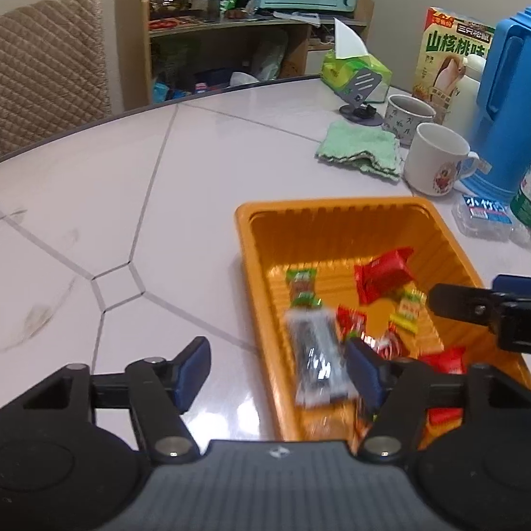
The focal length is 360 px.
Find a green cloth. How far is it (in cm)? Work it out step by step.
Pixel: (369, 149)
Endpoints: (325, 137), (400, 158)
Size in the image = sqrt((400 - 325)^2 + (158 - 137)^2) = 78 px
Real size ≈ 11.8 cm
Distance from the camera = focal length * real size / size in the image = 360 * 11.8 / 78 = 54.5 cm
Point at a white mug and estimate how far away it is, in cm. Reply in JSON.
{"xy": [438, 152], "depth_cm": 42.8}
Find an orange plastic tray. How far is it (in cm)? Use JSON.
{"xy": [340, 233], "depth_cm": 36.5}
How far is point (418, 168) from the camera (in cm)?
46.7
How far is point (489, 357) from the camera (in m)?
0.27
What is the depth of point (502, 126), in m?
0.43
